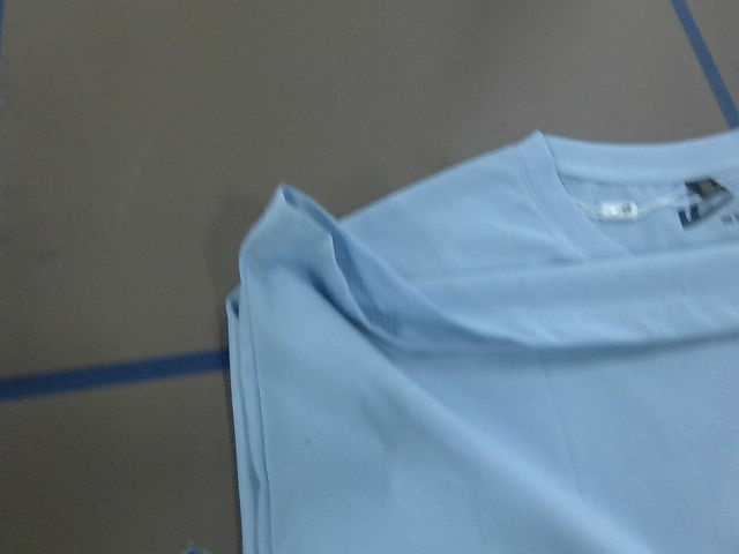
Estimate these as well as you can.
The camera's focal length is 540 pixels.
Distance, the spot at pixel <454, 496> to the spot at pixel <219, 237> in inches? Number only.
6.2

Determine the distance from the spot at pixel <80, 346> to the spot at pixel <722, 28>. Answer in inches. Number only.
16.0

Tell me the distance from the camera to the spot at pixel <161, 462>. Answer in inches. Number only.
8.8

Given 20 inches, is the spot at pixel <80, 346> nearer the camera than that?
Yes

